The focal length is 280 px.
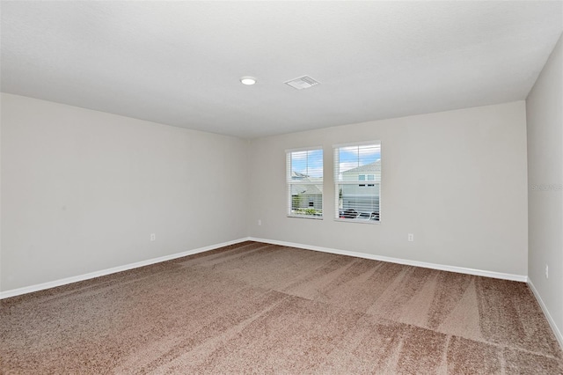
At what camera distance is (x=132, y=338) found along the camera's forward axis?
93.2 inches

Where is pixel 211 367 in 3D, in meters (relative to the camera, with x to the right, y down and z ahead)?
(-0.49, 1.26, 1.98)

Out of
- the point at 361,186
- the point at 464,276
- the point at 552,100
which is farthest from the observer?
the point at 361,186

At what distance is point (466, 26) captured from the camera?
6.46 feet

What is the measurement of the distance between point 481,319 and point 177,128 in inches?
201

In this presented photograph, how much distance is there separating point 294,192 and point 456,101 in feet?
11.0

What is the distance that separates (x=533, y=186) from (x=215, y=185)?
5026 mm

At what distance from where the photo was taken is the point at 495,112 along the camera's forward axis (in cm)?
388

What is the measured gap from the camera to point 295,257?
5.06m

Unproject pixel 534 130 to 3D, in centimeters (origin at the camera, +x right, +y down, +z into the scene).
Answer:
(289, -65, 322)

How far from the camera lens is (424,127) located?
14.5 feet

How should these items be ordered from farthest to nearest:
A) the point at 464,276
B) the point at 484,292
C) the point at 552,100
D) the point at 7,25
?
the point at 464,276
the point at 484,292
the point at 552,100
the point at 7,25

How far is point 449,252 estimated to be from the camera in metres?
4.24

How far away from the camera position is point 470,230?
4.07m

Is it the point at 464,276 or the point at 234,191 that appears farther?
the point at 234,191

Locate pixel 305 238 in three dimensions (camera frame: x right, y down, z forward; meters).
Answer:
(0.49, 1.05, 5.77)

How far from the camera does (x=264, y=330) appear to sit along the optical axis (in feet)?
8.20

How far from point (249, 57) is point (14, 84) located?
8.66 feet

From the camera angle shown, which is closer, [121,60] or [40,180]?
[121,60]

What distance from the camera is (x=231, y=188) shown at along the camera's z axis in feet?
20.4

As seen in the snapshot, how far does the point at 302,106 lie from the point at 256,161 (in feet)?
9.01

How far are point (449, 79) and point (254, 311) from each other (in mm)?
3153

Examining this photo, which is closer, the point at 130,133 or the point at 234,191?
the point at 130,133
